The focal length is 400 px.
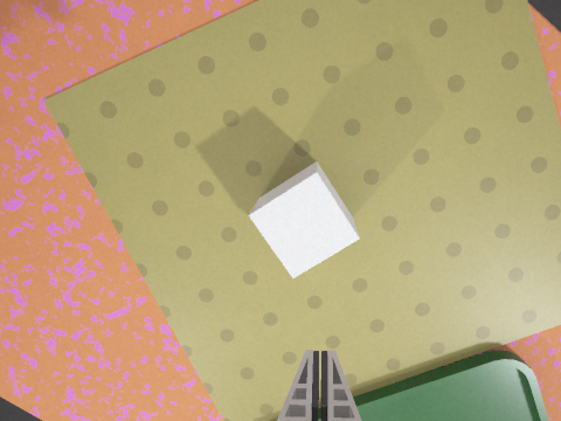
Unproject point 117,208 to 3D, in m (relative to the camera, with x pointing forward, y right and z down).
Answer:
(0.316, -0.123, -0.001)

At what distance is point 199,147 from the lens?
11.74 inches

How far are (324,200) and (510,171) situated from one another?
0.487 ft

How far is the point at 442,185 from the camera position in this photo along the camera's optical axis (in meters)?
0.288

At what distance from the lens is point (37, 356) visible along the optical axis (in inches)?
14.03

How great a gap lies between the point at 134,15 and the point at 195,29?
0.042 meters

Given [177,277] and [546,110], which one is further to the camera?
[177,277]

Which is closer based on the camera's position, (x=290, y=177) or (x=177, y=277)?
(x=290, y=177)

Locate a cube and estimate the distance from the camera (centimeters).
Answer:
(304, 220), 25.1 centimeters

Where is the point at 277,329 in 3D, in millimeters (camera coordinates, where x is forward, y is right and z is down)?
(329, -2, 98)

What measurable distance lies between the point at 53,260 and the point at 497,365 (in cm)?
36.5

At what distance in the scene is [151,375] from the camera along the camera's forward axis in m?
0.352

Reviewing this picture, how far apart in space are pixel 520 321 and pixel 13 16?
43.9 centimetres

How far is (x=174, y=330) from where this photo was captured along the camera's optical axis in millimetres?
338

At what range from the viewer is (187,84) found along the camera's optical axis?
0.944 feet

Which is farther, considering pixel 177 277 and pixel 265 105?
pixel 177 277

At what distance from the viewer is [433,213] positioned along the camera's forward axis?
0.964 ft

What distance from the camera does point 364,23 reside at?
0.874 ft
